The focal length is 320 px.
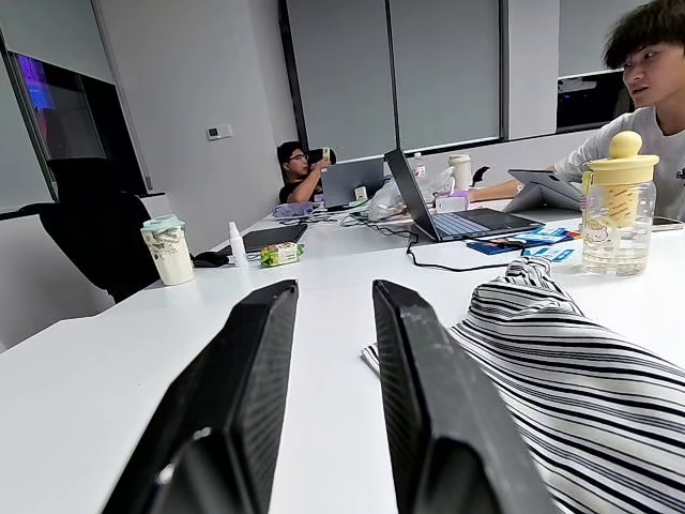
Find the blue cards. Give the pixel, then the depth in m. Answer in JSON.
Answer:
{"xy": [534, 239], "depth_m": 0.666}

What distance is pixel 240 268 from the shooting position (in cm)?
80.2

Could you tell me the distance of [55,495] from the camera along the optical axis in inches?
9.86

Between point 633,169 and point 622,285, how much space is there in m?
0.153

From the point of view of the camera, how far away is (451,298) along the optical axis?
1.560ft

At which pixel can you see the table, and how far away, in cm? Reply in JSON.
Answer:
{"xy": [107, 353], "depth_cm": 47.3}

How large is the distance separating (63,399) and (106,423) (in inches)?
4.07

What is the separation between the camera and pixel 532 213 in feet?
2.941

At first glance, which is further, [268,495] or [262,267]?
[262,267]

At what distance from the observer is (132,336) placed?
51.9cm

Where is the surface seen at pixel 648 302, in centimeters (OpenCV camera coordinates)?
(36.7, 3.3, 39.0)

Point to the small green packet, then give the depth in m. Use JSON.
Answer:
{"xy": [280, 254], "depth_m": 0.760}

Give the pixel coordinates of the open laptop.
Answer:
(416, 199)

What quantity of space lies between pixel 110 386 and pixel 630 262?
70.8 centimetres

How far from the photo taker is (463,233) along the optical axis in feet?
2.528

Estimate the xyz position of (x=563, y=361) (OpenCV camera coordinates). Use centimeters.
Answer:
(17.5, 6.9, 25.8)

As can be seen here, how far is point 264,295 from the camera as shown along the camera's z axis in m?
0.082

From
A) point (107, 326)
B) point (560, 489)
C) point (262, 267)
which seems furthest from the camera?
point (262, 267)

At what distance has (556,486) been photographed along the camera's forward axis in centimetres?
19.1

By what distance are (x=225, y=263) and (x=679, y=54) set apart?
1193 mm

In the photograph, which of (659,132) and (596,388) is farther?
(659,132)

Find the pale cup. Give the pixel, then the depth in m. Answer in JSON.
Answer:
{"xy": [166, 250], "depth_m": 0.685}
